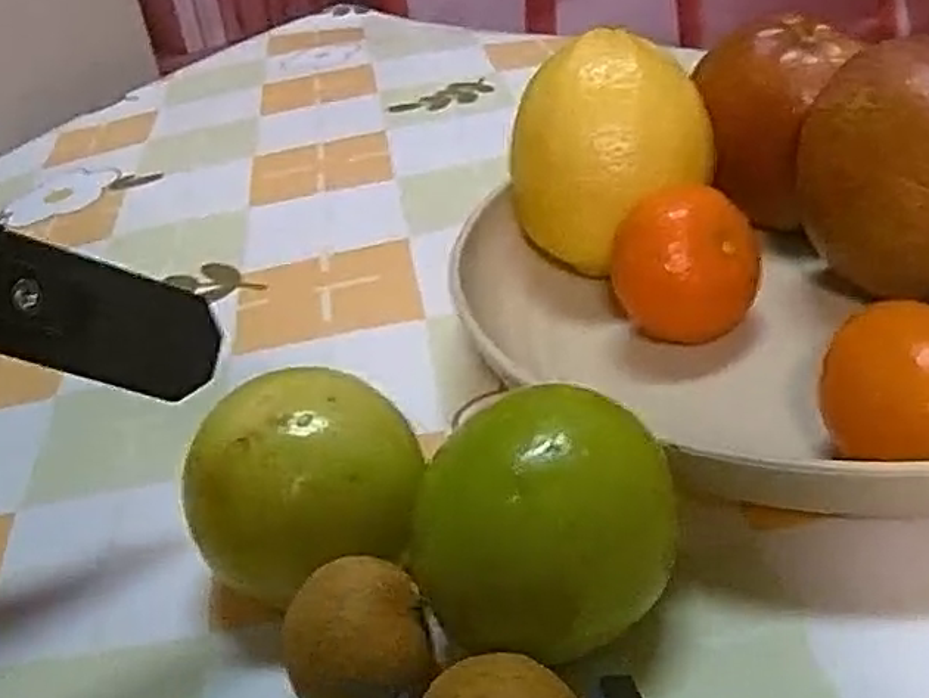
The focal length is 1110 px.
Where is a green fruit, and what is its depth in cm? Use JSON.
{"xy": [546, 533], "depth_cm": 17.1}
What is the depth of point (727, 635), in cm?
19.8
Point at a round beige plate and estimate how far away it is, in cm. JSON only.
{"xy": [735, 412], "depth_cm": 24.6}
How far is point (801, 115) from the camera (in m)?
0.275
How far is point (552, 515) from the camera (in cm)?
17.1
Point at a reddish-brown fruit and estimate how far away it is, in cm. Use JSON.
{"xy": [914, 133], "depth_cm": 22.9}
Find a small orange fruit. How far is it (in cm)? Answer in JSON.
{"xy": [914, 385], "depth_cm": 19.5}
